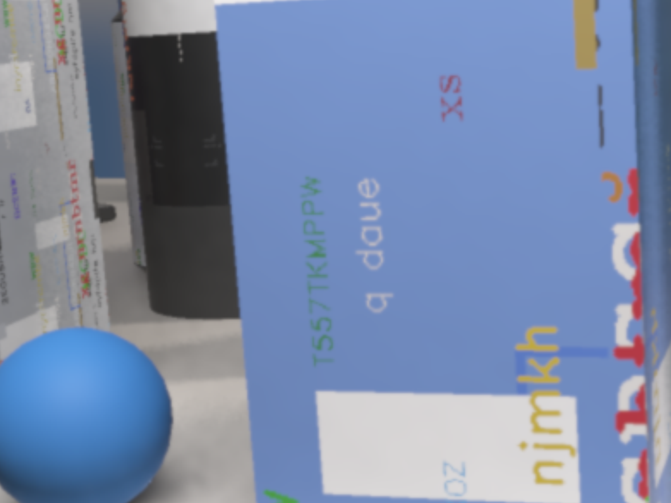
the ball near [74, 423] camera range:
0.27 meters.
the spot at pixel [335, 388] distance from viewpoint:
0.25 meters.
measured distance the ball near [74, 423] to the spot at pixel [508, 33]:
0.12 meters.
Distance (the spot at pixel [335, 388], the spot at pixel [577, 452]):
0.05 meters.
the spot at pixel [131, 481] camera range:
0.28 meters.
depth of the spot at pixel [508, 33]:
0.23 meters.
